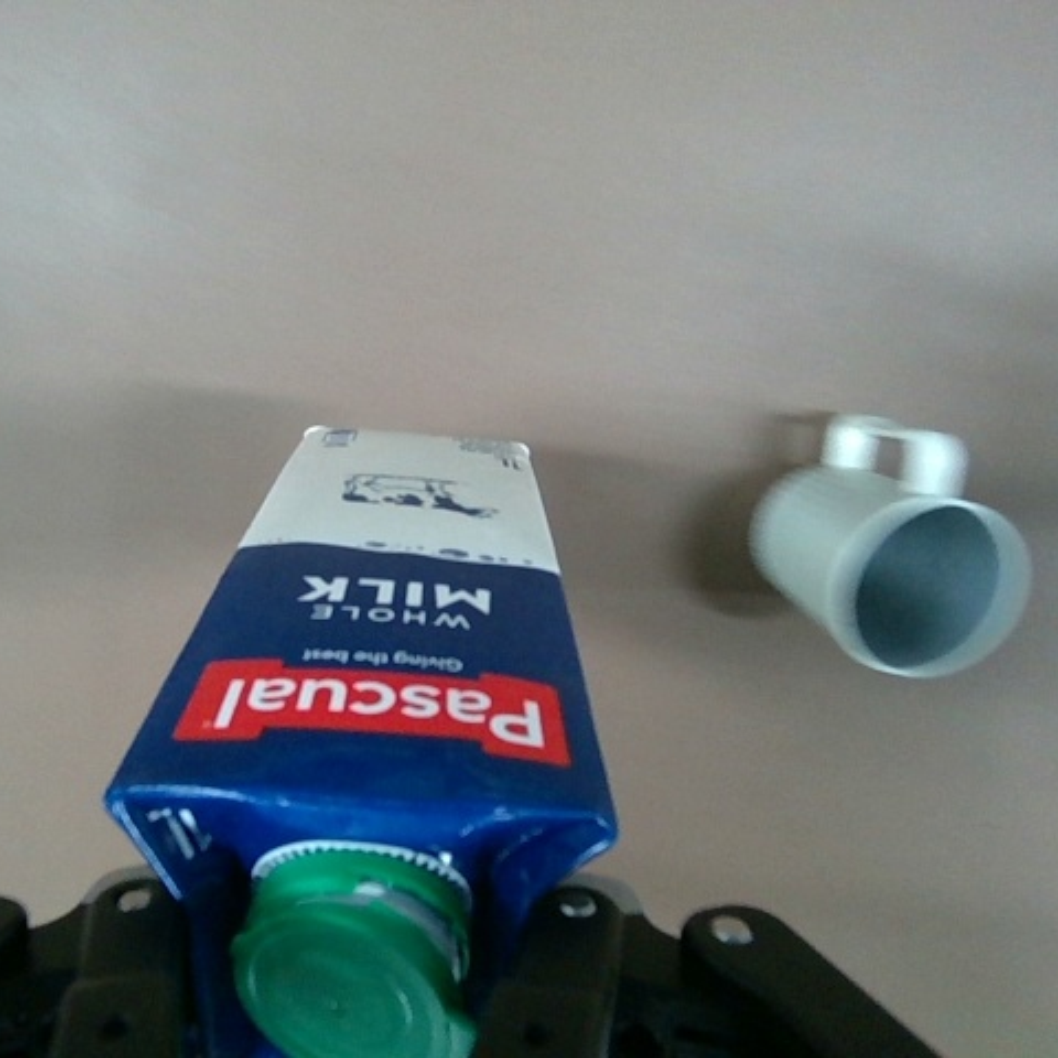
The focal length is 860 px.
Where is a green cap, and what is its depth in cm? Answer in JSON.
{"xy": [351, 946], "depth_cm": 10.5}
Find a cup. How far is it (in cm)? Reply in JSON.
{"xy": [935, 578], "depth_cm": 42.3}
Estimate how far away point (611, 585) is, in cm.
47.4
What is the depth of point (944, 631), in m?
0.40
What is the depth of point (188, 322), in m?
0.43
